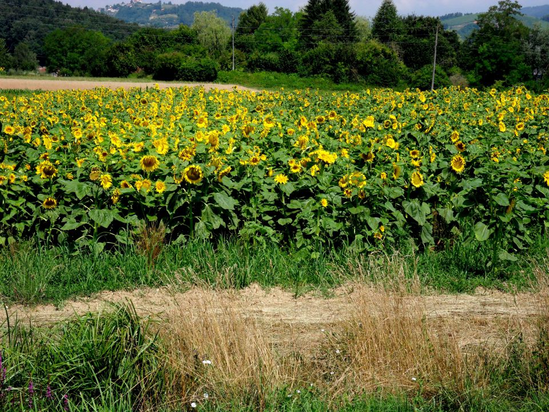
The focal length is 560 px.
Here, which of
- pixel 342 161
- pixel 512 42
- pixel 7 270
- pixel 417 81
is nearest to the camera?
pixel 7 270

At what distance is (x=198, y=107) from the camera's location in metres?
10.6

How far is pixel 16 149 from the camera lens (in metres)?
5.97

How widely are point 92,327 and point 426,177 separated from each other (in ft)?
11.7

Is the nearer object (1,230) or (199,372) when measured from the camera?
(199,372)

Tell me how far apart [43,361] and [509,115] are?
8498 millimetres

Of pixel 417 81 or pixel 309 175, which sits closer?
pixel 309 175

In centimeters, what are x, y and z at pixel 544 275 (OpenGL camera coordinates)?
(210, -54, -434)

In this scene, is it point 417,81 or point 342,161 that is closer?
point 342,161

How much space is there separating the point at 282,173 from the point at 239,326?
7.11ft

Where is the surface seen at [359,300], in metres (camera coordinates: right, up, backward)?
(0.60, -0.66, -3.91)

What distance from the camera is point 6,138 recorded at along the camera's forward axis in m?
6.13

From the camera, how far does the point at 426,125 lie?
23.2ft

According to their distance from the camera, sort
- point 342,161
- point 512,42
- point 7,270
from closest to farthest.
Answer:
point 7,270 → point 342,161 → point 512,42

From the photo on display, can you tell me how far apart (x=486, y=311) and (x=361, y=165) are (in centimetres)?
210

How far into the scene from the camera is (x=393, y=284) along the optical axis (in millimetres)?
4086

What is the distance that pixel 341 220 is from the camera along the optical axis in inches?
206

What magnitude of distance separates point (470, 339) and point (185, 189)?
277 centimetres

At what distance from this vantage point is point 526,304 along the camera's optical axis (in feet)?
14.5

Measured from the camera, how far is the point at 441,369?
3447 millimetres

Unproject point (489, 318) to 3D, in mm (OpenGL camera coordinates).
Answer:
(1630, -853, -4238)

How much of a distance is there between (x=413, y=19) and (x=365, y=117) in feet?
205

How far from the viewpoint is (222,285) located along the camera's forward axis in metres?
4.33
